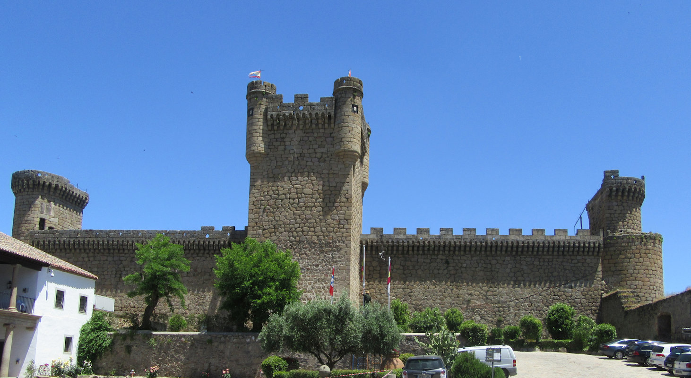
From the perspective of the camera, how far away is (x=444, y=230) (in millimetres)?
42812

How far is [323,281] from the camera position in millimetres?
35438

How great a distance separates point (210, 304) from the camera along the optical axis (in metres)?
40.2

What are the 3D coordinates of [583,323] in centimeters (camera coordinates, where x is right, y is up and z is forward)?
(1355, -764, 3944)

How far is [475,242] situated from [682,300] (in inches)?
474

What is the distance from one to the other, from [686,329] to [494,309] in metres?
11.2

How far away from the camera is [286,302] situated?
108 feet

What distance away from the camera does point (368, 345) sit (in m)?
28.4

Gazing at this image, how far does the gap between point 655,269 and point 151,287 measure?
2911 cm

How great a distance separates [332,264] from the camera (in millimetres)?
35656

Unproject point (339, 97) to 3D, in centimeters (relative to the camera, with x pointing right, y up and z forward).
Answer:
(-32, 497, 3753)

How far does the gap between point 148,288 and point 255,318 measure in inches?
239

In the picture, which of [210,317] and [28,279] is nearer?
[28,279]

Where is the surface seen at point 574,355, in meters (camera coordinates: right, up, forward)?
(11.96, -8.68, 36.25)

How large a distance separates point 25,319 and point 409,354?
57.5 feet

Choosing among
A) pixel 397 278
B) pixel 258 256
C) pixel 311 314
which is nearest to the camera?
pixel 311 314

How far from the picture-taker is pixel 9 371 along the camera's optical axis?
3111 cm

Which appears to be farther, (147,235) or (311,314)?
(147,235)

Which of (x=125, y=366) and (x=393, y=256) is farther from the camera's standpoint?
(x=393, y=256)

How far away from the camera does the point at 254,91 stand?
126 ft

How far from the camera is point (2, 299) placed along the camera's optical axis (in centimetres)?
3188

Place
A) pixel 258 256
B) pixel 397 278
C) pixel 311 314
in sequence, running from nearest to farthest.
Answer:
pixel 311 314 < pixel 258 256 < pixel 397 278

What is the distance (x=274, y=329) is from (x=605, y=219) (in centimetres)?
2442
